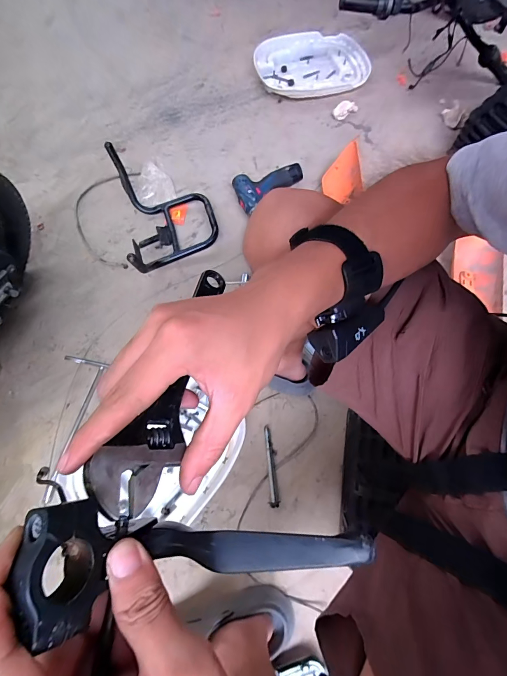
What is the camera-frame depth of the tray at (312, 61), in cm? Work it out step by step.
Opposite edges: (255, 70), (369, 57)
Physical span across the view ~ 36.8 cm
Span in pixels = sqrt((369 - 255)**2 + (70 - 57)**2) = 115 px
Focal length ~ 330 px
Depth = focal length * physical span / span in pixels = 330 * 36.8 / 115 = 105.6 cm
